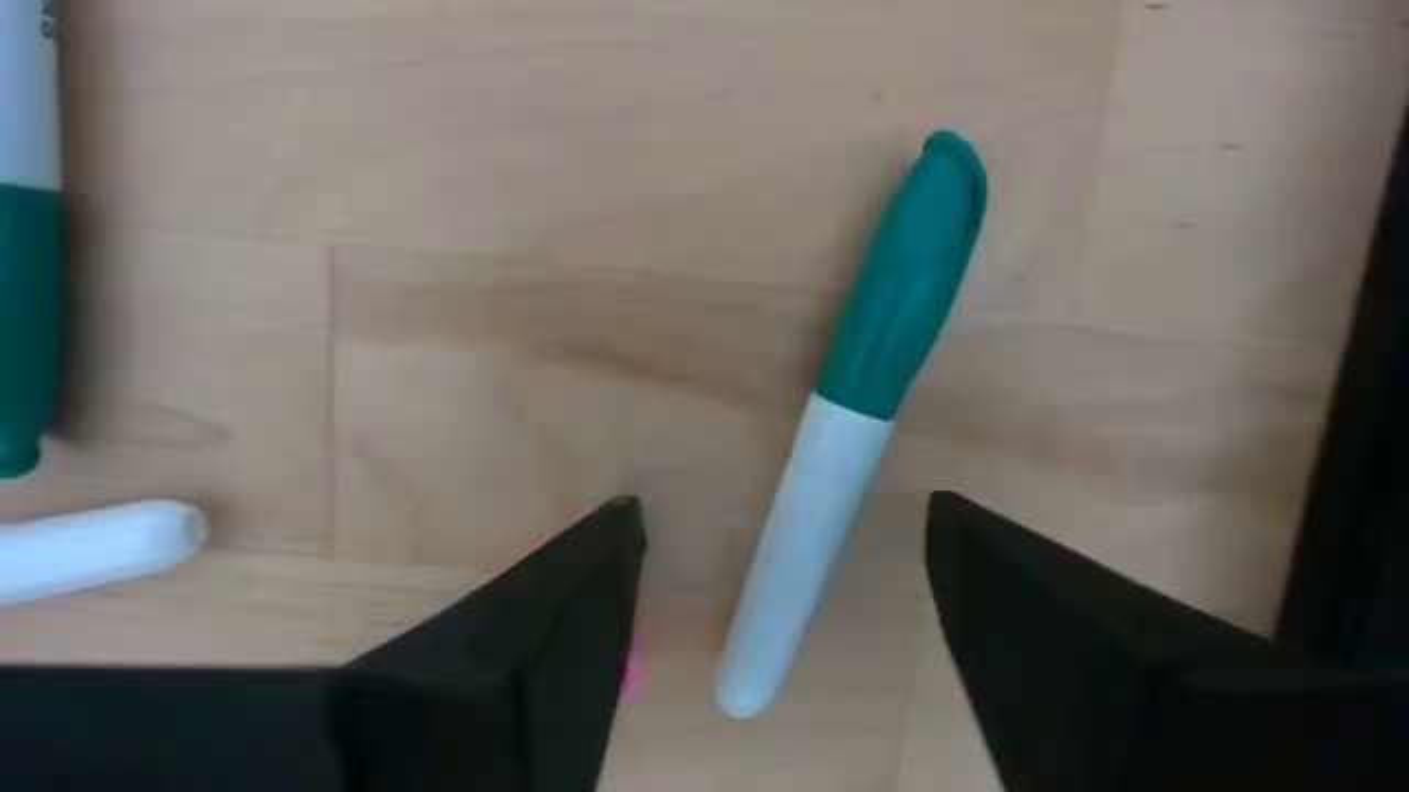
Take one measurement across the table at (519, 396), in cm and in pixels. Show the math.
Real span ≈ 19.0 cm
Edges: (80, 396), (1328, 396)
Apparent span = 1328 − 80 = 1248 px
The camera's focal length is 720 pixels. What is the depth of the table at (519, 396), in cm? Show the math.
Distance = focal length × real span / apparent span = 720 × 19.0 / 1248 = 11.0 cm
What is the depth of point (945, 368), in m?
0.108
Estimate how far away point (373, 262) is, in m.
0.103
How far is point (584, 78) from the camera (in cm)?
10.0
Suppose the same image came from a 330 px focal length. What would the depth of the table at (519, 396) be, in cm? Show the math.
Distance = focal length × real span / apparent span = 330 × 19.0 / 1248 = 5.0 cm
